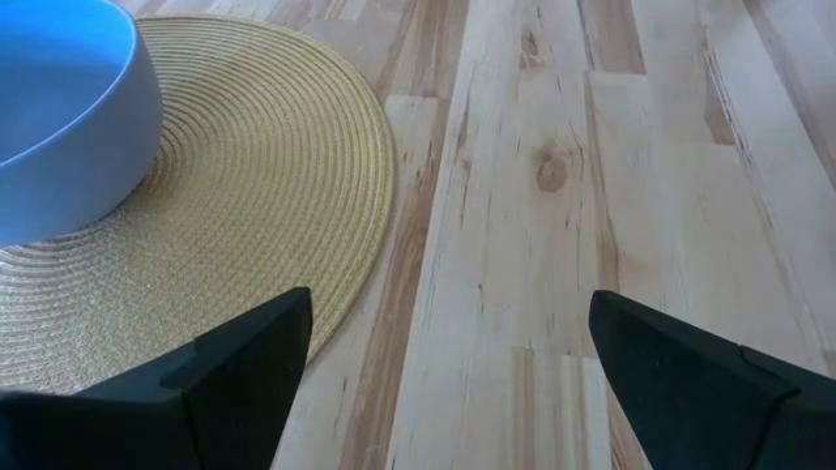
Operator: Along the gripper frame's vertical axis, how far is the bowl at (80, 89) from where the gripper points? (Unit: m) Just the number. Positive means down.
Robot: -0.054
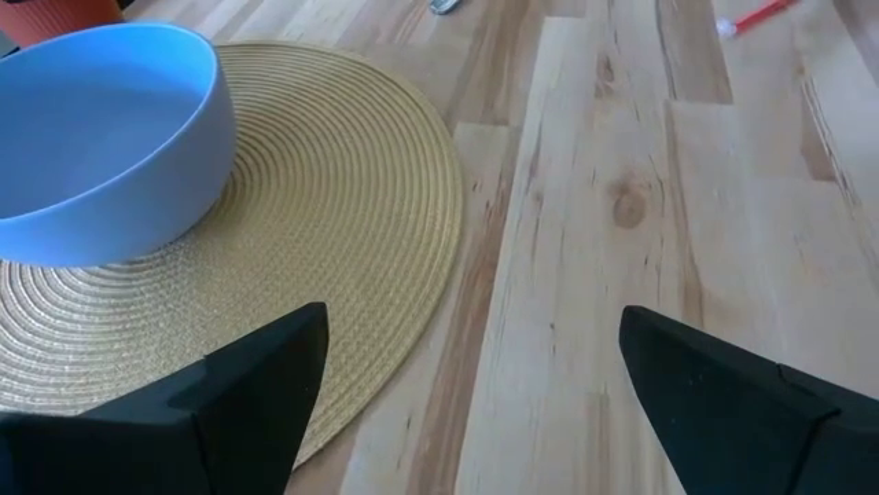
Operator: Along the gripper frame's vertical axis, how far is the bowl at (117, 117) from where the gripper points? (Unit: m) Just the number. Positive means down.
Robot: -0.041
